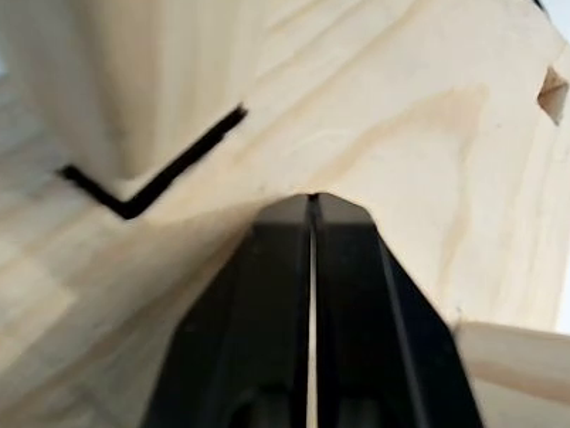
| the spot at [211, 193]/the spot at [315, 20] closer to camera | spot at [211, 193] |
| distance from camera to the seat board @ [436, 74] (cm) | 13.9 |
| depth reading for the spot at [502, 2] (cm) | 17.1 |
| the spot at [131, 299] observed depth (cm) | 8.3 |
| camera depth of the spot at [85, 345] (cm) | 7.8 |
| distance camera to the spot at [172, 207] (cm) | 9.1 |
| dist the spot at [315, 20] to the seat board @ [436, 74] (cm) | 4.5 |
